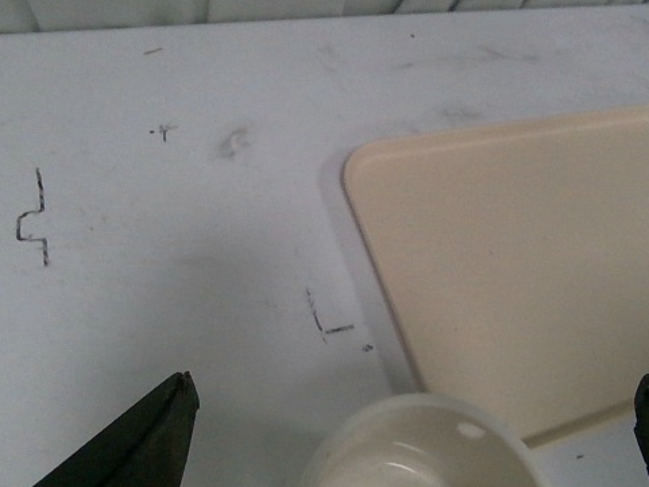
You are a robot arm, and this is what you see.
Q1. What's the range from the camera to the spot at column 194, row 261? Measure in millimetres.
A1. 316

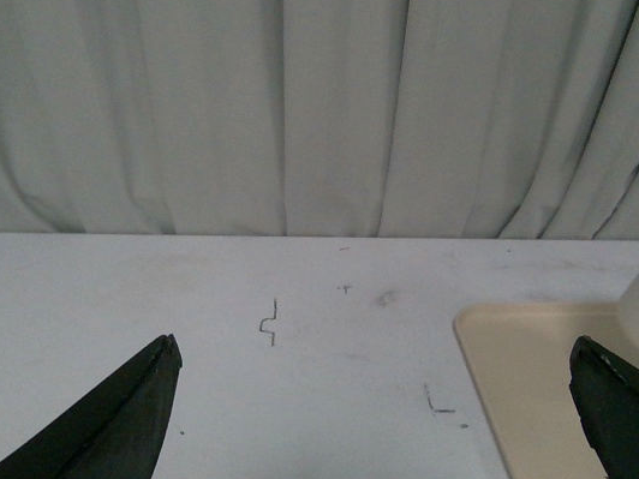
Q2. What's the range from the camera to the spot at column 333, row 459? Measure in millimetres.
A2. 357

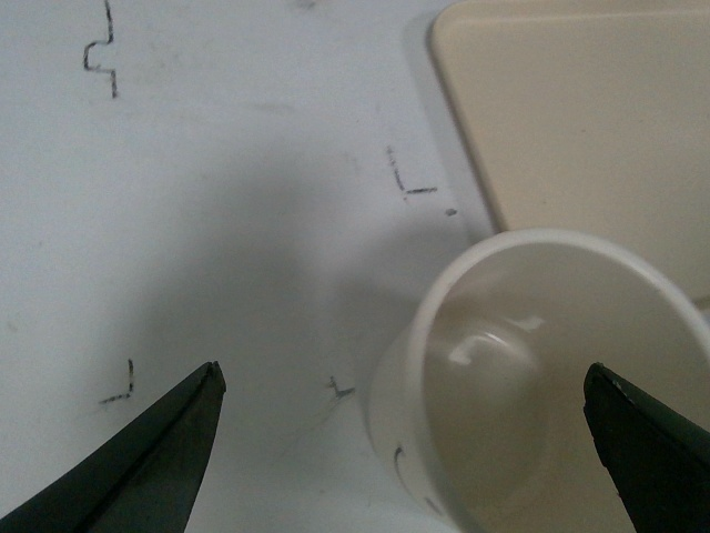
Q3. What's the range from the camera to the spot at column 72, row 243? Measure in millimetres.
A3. 196

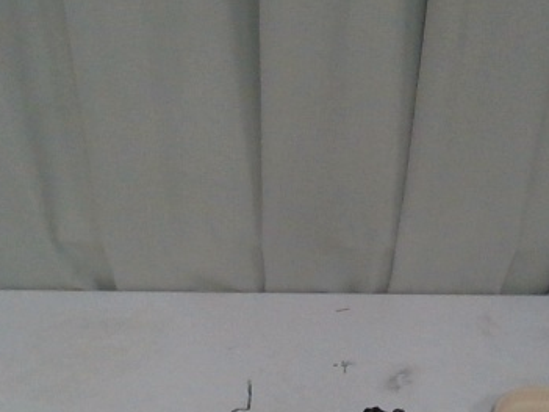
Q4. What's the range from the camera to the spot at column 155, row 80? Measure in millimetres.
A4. 489

